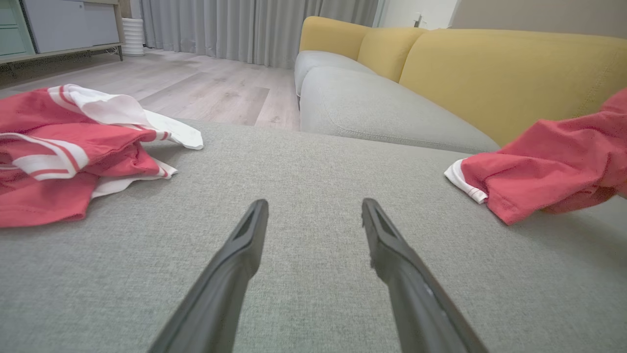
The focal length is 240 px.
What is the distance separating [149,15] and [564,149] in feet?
13.671

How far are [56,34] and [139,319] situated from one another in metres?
2.434

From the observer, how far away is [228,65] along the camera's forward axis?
2.911 metres

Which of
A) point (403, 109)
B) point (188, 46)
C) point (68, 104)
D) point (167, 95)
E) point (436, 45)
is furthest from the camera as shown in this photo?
point (188, 46)

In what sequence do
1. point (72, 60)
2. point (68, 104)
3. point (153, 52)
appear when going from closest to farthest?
1. point (68, 104)
2. point (72, 60)
3. point (153, 52)

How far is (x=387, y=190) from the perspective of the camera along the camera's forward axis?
0.275 m

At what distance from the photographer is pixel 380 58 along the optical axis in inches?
73.39

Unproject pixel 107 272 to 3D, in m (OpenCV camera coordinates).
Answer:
(-0.134, 0.055, 0.151)

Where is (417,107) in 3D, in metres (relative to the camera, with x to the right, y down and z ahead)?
(0.345, -0.268, 0.790)

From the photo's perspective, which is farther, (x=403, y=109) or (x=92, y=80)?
(x=92, y=80)

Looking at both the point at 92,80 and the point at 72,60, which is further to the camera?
the point at 72,60

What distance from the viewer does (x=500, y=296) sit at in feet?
0.601

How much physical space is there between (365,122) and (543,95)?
514 millimetres

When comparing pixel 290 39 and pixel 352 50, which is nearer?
pixel 352 50

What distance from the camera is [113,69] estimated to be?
1.942m

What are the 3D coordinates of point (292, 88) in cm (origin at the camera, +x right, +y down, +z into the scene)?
(-21.2, -99.3, 238.9)

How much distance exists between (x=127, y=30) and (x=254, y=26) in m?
1.461

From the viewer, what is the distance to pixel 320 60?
5.664ft

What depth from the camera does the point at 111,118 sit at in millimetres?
230

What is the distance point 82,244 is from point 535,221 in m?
0.440

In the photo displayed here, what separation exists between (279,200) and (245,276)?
0.156m

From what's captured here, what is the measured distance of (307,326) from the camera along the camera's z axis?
147mm

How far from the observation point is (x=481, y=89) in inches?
34.00
